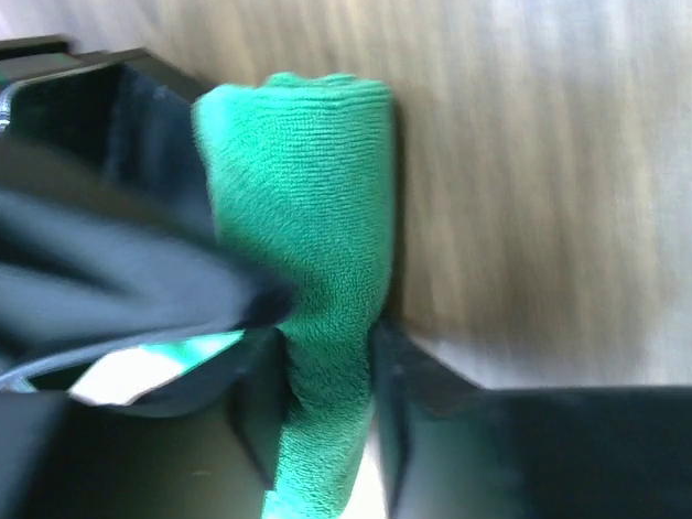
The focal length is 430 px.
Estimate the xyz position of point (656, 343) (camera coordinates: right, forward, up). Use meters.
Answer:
(0.077, 0.105, -0.021)

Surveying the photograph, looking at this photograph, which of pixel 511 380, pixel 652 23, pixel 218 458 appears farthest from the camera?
pixel 511 380

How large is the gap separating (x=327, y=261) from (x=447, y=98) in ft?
0.17

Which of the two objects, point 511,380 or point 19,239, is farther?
point 511,380

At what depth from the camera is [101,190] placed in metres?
0.10

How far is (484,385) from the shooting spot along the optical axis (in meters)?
0.14

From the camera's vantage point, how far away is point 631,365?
110mm

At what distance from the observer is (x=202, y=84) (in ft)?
0.49

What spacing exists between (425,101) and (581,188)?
0.04m

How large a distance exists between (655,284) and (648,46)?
0.05 metres

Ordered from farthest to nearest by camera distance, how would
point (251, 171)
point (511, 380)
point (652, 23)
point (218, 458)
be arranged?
point (511, 380) > point (251, 171) > point (652, 23) > point (218, 458)

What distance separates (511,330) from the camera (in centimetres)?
12.6

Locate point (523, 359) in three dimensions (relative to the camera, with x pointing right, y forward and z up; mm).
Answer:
(53, 128, -30)

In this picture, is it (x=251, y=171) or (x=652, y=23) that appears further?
(x=251, y=171)

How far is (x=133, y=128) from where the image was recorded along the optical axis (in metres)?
0.15

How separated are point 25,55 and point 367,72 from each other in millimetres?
98

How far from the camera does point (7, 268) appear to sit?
105 mm

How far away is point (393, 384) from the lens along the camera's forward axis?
84mm

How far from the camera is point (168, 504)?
0.178 ft

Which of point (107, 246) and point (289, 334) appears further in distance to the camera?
point (289, 334)

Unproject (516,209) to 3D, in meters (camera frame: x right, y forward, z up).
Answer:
(0.045, 0.113, 0.013)

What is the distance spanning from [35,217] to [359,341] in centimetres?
8.6

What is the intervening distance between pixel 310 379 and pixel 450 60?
95mm
